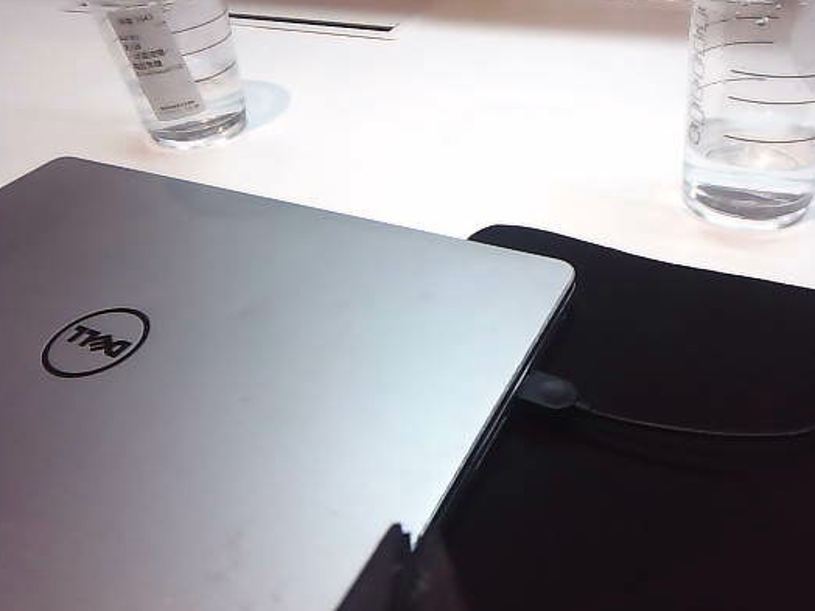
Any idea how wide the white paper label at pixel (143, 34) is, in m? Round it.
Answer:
~0.03 m.
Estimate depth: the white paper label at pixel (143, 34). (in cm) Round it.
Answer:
~41 cm.
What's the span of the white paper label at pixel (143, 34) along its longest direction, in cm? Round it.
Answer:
~7 cm.
